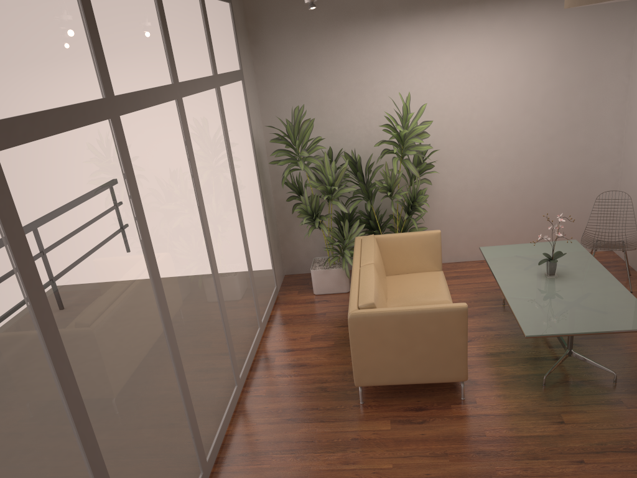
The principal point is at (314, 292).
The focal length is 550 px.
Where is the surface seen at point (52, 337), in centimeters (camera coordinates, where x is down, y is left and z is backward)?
(17, 102, -213)

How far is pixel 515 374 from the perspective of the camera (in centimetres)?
445

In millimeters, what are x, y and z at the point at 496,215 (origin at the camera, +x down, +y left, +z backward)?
(-911, -2149, -6475)

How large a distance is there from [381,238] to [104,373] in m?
3.55

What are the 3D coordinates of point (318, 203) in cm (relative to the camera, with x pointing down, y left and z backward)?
(-96, -4, -593)

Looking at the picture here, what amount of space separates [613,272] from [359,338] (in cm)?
350

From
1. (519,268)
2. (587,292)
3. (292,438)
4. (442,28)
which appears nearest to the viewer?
(292,438)

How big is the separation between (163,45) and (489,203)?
4227 mm

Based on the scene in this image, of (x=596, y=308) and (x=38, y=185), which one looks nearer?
(x=38, y=185)

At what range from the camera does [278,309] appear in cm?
612

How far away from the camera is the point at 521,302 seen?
4363 millimetres

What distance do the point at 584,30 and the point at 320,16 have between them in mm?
2706

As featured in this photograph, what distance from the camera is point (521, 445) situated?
369 centimetres

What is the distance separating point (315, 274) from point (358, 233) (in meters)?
0.71

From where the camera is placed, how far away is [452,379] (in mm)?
4160

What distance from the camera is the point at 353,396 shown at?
444 centimetres

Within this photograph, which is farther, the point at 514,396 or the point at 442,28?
the point at 442,28

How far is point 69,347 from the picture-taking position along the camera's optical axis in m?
2.25

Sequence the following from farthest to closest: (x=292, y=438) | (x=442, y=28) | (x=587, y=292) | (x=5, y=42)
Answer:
(x=442, y=28)
(x=587, y=292)
(x=292, y=438)
(x=5, y=42)

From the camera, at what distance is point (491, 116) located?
237 inches

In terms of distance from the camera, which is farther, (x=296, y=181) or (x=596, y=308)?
(x=296, y=181)

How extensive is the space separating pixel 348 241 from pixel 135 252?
132 inches

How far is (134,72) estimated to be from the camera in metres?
3.04
